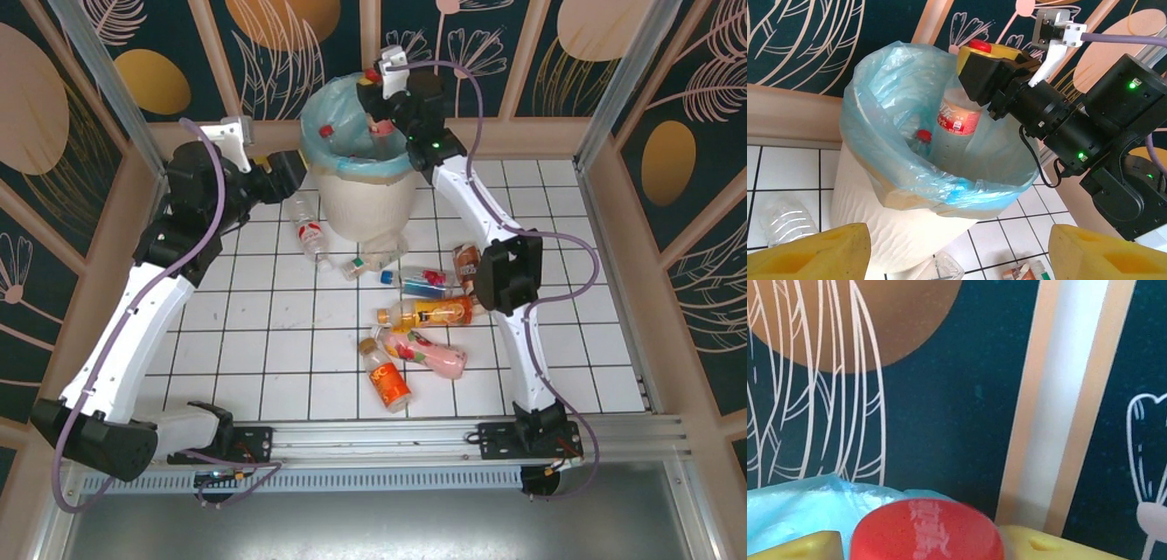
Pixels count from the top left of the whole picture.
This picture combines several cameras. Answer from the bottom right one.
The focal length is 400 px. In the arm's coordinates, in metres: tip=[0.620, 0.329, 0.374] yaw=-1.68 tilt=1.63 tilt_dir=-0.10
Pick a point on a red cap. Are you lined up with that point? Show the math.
Red cap: pixel (927, 559)
Spot straight below the gripper: (917, 548)
Offset right in the image ≈ 0.000 m
Offset up in the image ≈ -0.020 m
Image right, in the arm's axes = (cos(yaw), sin(yaw)) = (cos(-1.68), sin(-1.68)) = (-0.109, -0.994)
Image up, in the arm's axes = (-sin(yaw), cos(yaw)) = (0.994, -0.109)
Move = offset right × image right + offset up × image up = 0.000 × (-0.109, -0.994) + (-0.020) × (0.994, -0.109) = (-0.020, 0.002) m
Goal = tip + move = (0.620, 0.329) + (-0.020, 0.002) = (0.600, 0.331) m
Distance to move = √((-0.020)² + 0.002²) = 0.02010 m
Lined up (within 0.02 m)? 0.02010 ≥ 0.02, so no
